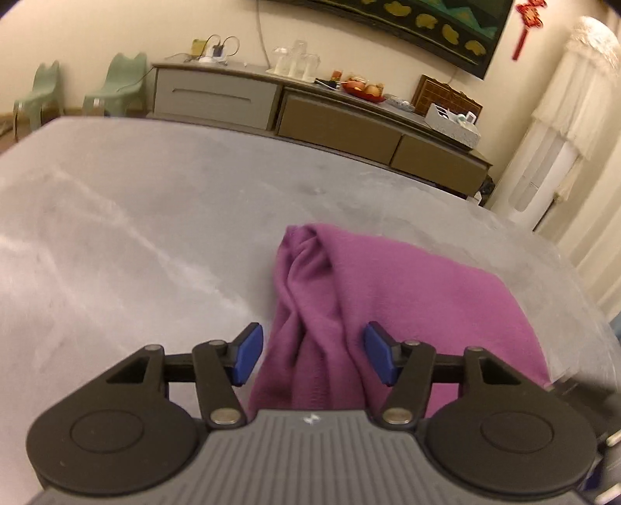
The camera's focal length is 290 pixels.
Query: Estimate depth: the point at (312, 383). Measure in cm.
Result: 14.1cm
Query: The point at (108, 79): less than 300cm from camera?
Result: yes
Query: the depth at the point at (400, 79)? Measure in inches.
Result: 53.2in
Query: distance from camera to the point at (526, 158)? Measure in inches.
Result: 52.8in
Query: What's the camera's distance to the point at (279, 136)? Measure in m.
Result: 1.238m
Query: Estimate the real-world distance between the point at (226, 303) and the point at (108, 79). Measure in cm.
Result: 176.7cm
